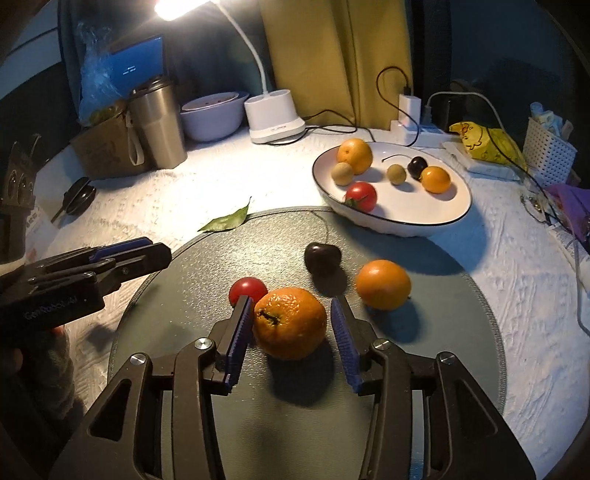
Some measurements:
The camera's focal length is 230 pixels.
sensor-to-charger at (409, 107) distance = 0.302 metres
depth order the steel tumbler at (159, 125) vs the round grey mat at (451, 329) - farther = the steel tumbler
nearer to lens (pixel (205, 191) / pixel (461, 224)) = pixel (461, 224)
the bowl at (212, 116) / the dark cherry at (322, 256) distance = 0.344 metres
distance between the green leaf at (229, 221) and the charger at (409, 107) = 0.346 metres
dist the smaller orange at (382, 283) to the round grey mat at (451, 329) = 0.071 metres
